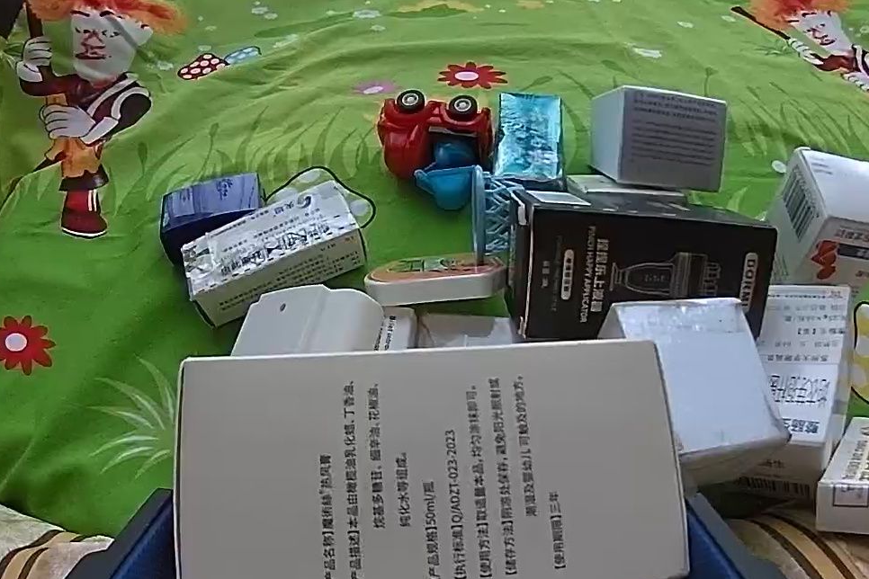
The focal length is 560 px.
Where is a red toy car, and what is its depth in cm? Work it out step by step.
Location: (419, 131)
Edge pixels: (379, 139), (491, 117)
Apparent size = sqrt((491 - 379)^2 + (139 - 117)^2) = 114 px
Actual size: about 5.2 cm
Distance = focal length * actual size / apparent size = 560 * 5.2 / 114 = 25.5 cm
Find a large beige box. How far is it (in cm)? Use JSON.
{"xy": [505, 476], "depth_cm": 9.6}
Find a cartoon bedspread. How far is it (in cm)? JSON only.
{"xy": [219, 17], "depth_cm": 36.9}
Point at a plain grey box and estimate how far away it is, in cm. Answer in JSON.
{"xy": [664, 139], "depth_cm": 17.7}
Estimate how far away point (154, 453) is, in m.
0.193
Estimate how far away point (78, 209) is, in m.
0.252
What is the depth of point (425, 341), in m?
0.174
